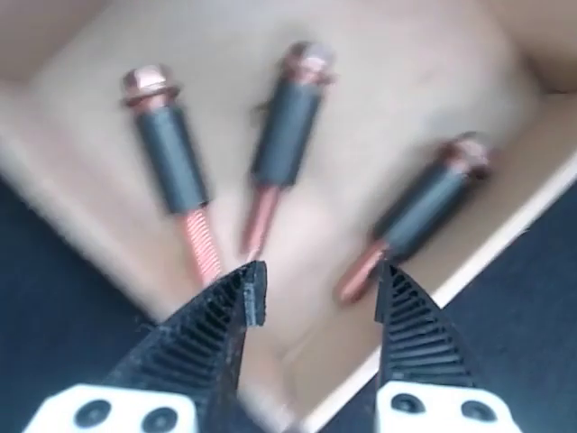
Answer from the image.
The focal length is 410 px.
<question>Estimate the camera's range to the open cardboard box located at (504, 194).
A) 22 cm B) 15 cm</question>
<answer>B</answer>
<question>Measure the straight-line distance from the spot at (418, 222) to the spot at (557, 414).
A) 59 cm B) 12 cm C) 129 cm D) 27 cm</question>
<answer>B</answer>
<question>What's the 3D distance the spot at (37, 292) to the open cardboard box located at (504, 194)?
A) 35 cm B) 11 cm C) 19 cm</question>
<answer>C</answer>
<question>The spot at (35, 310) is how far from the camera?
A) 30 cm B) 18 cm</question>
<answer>B</answer>
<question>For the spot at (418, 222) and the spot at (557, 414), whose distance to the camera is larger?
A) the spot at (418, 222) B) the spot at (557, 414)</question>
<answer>B</answer>
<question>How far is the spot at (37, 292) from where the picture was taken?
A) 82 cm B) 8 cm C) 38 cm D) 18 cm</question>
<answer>D</answer>
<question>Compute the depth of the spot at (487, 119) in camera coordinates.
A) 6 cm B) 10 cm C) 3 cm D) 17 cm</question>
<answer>D</answer>
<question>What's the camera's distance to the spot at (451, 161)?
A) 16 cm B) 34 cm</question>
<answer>A</answer>
